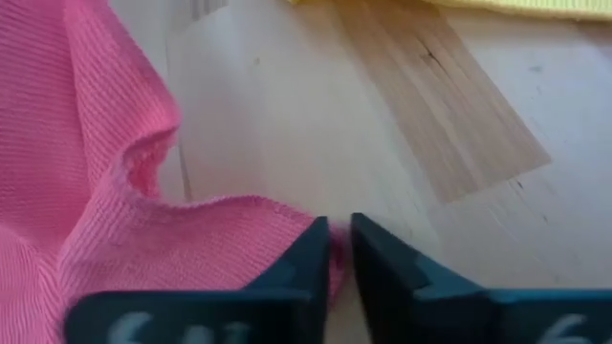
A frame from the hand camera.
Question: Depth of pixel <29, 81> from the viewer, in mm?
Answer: 98 millimetres or so.

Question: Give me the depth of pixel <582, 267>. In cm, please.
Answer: The camera is 8.3 centimetres from pixel <582, 267>.

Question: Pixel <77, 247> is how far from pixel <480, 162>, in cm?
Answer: Estimated: 13.4 centimetres.

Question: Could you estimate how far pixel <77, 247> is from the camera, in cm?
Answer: I'd estimate 10.0 centimetres.

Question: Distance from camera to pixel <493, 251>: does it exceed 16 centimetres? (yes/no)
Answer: no

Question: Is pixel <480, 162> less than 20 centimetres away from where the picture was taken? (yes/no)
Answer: yes

